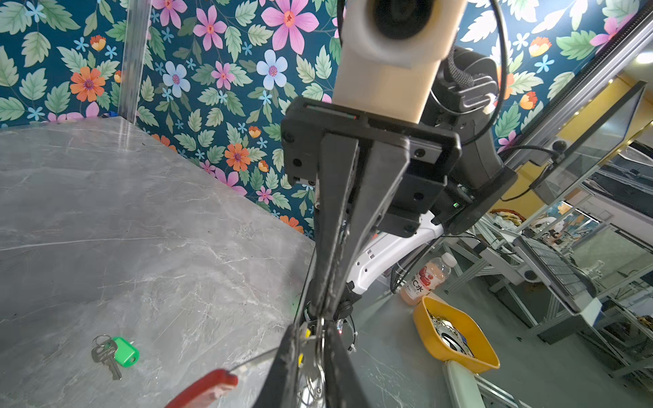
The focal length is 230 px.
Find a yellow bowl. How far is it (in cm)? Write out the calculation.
Pixel: (486, 361)
Opposite edges: (413, 318), (497, 357)
Span in pixels = √((497 − 413)² + (357 − 318)²) = 93 px
Physical span ≈ 25.9 cm
Distance = focal length × physical span ÷ span in pixels = 230 × 25.9 ÷ 93 = 64.1 cm
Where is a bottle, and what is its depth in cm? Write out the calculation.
Pixel: (429, 278)
Opposite edges: (405, 301), (452, 255)
Span in pixels = √((452 − 405)² + (301 − 255)²) = 66 px
Physical span ≈ 19.6 cm
Distance = focal length × physical span ÷ span in pixels = 230 × 19.6 ÷ 66 = 68.3 cm
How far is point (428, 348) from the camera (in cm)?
62.2
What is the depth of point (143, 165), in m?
0.593
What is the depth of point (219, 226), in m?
0.579
